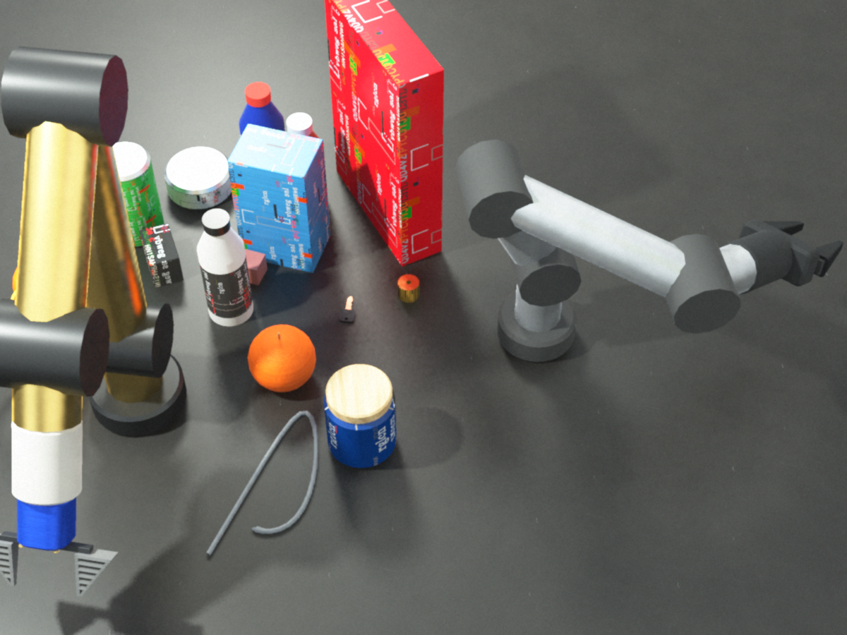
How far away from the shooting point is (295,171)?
1580mm

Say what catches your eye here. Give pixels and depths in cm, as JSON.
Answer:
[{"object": "gear", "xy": [408, 288], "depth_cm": 165.5}, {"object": "can", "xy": [197, 178], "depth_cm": 175.4}]

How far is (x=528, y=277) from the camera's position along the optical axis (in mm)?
1500

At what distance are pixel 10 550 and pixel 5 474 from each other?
213 millimetres

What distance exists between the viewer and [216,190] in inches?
68.84

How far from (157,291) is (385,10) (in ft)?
1.428

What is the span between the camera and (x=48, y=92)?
121.0cm

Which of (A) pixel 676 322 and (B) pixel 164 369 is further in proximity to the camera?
(B) pixel 164 369

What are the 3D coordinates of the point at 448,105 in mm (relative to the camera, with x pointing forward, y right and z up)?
(1890, 34, 287)

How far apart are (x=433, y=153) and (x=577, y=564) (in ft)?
1.597

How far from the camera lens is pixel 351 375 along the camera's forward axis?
1480 millimetres

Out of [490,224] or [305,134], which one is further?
[305,134]

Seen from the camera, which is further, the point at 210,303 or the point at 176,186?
the point at 176,186

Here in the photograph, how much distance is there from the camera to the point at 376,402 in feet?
4.782

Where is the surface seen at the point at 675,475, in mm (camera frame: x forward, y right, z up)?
(1516, 273, -172)

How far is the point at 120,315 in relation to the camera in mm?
1426

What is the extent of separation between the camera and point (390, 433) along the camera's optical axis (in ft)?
4.912

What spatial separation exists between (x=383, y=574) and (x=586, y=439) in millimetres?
277
